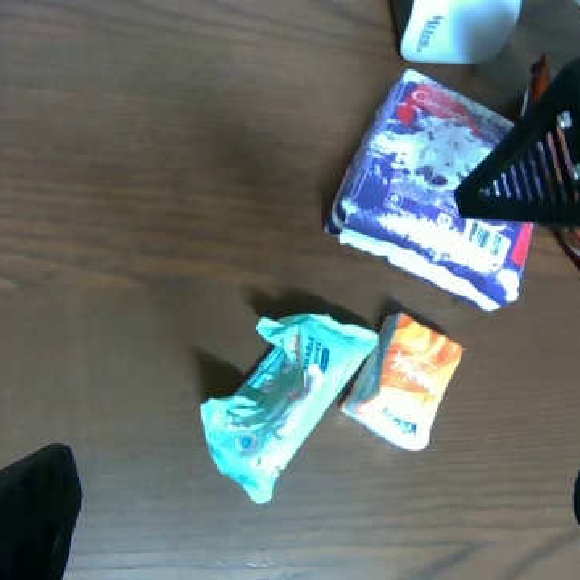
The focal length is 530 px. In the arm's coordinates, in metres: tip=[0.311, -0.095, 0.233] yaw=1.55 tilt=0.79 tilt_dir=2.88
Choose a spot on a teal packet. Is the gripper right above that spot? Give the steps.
Teal packet: pixel (258, 421)
Spot straight below the gripper: (234, 459)
Offset right in the image ≈ 0.013 m
Offset up in the image ≈ 0.021 m
Image right, in the arm's axes = (cos(yaw), sin(yaw)) = (cos(1.55), sin(1.55)) = (0.021, 1.000)
Image up, in the arm's axes = (-sin(yaw), cos(yaw)) = (-1.000, 0.021)
Move = offset right × image right + offset up × image up = 0.013 × (0.021, 1.000) + 0.021 × (-1.000, 0.021) = (-0.021, 0.013) m
Target = tip + move = (0.311, -0.095) + (-0.021, 0.013) = (0.290, -0.082) m
Distance to move = √((-0.021)² + 0.013²) = 0.025 m
Lined up (within 0.02 m)? 0.025 ≥ 0.02, so no
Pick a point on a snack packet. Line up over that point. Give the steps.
Snack packet: pixel (393, 400)
Spot straight below the gripper: (234, 459)
Offset right in the image ≈ 0.093 m
Offset up in the image ≈ 0.035 m
Image right, in the arm's axes = (cos(yaw), sin(yaw)) = (cos(1.55), sin(1.55)) = (0.021, 1.000)
Image up, in the arm's axes = (-sin(yaw), cos(yaw)) = (-1.000, 0.021)
Move = offset right × image right + offset up × image up = 0.093 × (0.021, 1.000) + 0.035 × (-1.000, 0.021) = (-0.033, 0.094) m
Target = tip + move = (0.311, -0.095) + (-0.033, 0.094) = (0.278, -0.001) m
Distance to move = √((-0.033)² + 0.094²) = 0.100 m
Lined up to begin with (within 0.02 m)? 0.100 ≥ 0.02, so no
